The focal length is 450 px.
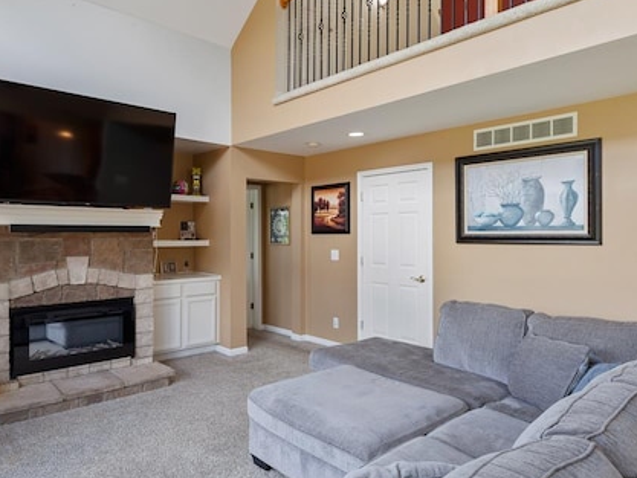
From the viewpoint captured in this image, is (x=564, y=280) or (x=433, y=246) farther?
(x=433, y=246)

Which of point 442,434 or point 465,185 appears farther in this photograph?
point 465,185

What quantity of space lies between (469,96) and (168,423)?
3226mm

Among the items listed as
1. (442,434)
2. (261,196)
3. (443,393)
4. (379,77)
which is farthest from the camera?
(261,196)

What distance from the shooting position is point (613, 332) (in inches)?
117

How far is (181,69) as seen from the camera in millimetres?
4490

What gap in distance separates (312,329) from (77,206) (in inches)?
129

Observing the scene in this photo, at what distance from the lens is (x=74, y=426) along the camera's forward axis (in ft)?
9.80

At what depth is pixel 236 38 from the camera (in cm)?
487

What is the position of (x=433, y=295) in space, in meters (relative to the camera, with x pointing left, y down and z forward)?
(-1.10, 0.56, 4.66)

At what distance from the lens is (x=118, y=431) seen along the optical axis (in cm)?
297

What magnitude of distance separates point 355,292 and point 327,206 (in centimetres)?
109

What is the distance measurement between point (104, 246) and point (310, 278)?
2.66m

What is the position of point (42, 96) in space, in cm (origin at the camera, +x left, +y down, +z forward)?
(215, -111, 318)

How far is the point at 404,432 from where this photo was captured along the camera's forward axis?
7.27 feet

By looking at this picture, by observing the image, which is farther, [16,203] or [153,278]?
[153,278]

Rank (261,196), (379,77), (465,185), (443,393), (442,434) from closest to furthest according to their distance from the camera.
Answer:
(442,434) → (443,393) → (379,77) → (465,185) → (261,196)

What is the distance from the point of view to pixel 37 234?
351 cm

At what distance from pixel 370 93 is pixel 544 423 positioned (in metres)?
2.76

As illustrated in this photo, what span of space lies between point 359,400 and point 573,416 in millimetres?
1311

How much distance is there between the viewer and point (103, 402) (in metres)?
3.45

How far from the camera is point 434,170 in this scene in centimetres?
460

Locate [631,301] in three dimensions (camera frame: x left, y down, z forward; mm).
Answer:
(-2207, 446, 3579)
